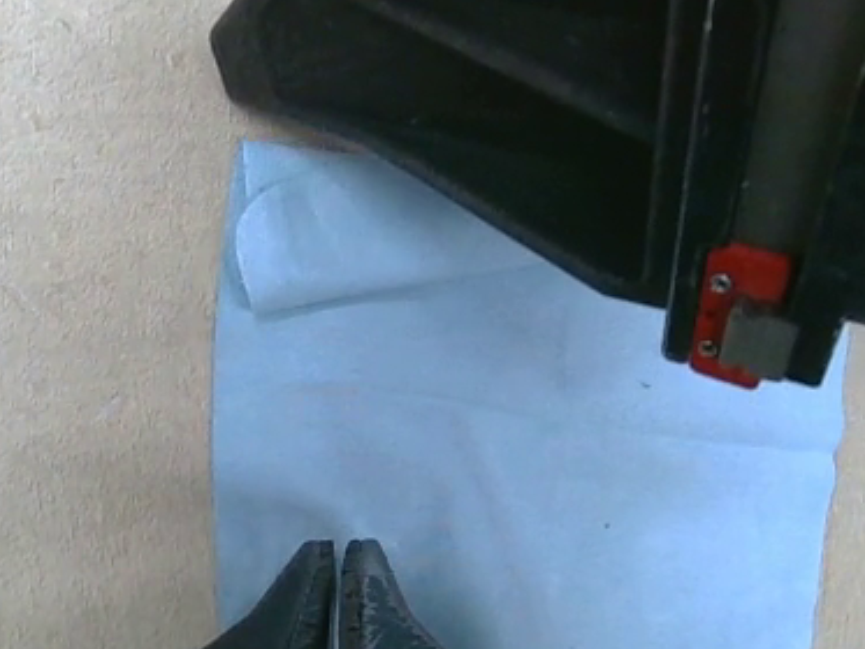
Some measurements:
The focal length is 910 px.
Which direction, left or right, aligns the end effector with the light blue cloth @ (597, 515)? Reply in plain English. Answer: Relative to the gripper, the light blue cloth @ (597, 515) is on the right.
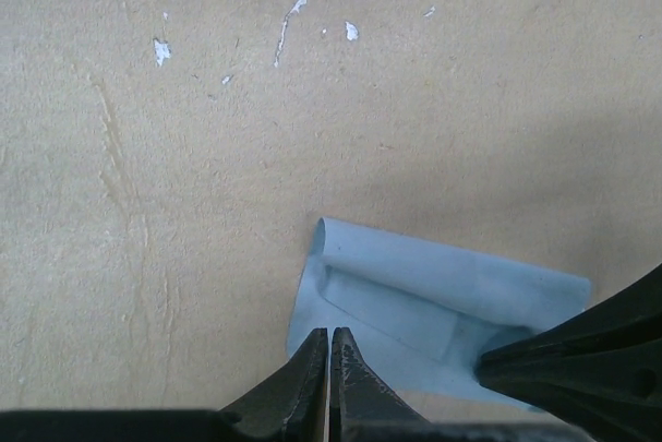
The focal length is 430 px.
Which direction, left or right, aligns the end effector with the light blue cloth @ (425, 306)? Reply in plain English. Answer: Relative to the gripper, the light blue cloth @ (425, 306) is on the right.
